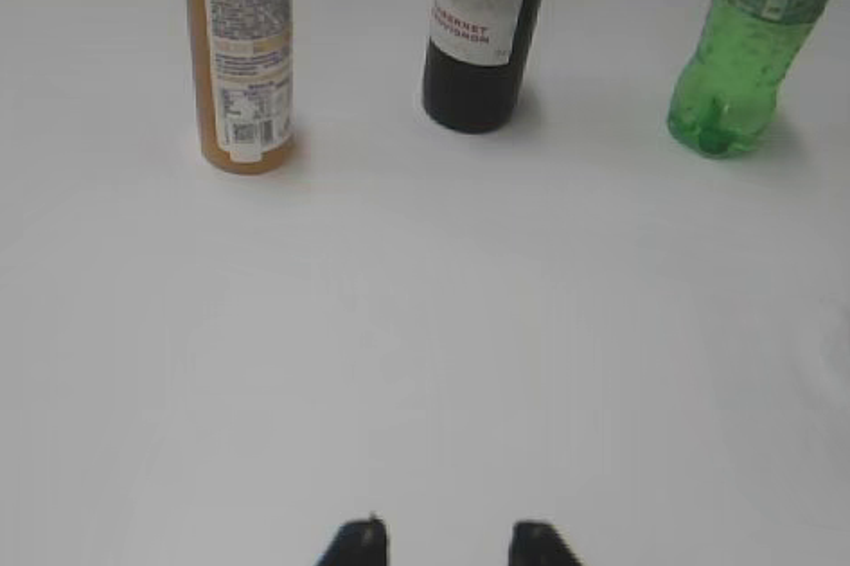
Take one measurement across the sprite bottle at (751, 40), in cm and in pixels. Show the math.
True span ~ 5.3 cm
Endpoints: (707, 19), (793, 60)
Span in the image = sqrt((793 - 707)**2 + (60 - 19)**2) = 95 px
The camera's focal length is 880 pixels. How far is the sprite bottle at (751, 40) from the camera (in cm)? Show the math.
Depth = focal length * true span / span in the image = 880 * 5.3 / 95 = 49.1 cm
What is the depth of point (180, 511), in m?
0.347
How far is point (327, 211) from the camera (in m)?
0.468
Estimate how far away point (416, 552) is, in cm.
34.7
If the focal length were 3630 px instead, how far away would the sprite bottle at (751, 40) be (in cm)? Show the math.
Depth = focal length * true span / span in the image = 3630 * 5.3 / 95 = 202.5 cm
